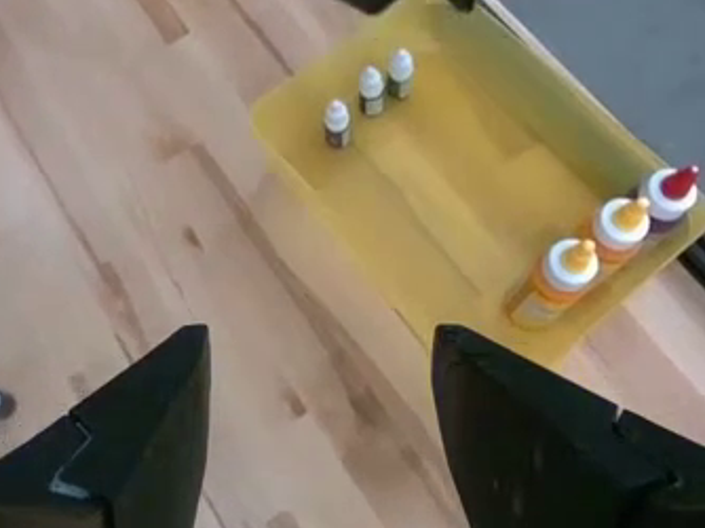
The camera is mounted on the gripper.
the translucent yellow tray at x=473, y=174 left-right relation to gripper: right
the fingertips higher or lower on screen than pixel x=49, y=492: higher
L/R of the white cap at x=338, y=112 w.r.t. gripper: right
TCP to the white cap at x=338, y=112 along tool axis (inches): 15.9
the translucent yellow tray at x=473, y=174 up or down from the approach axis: down
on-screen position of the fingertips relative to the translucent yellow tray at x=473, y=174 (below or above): below
